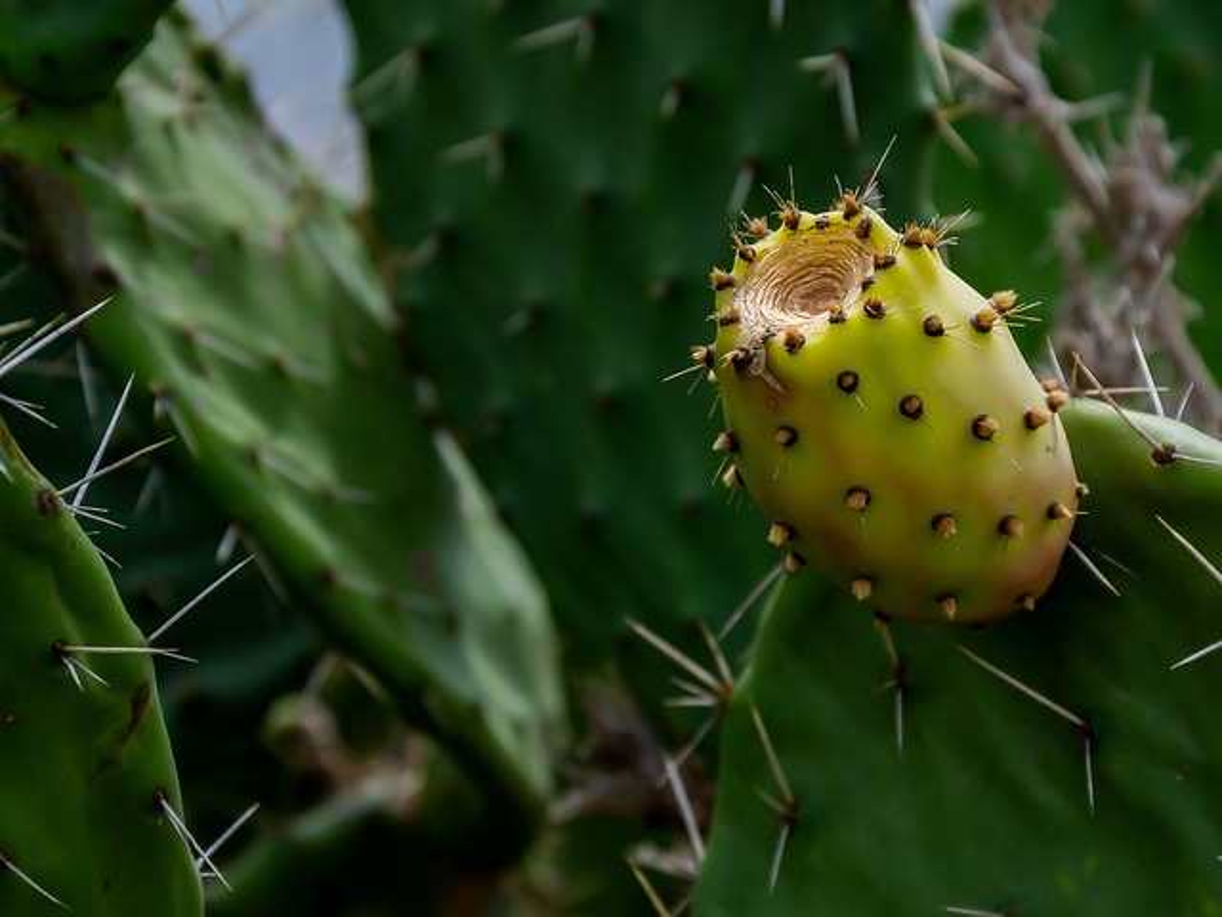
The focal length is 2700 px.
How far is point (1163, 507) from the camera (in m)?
0.423
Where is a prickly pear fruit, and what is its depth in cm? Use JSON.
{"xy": [890, 417], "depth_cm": 38.9}
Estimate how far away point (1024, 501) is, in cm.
40.4
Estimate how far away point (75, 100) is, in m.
0.564
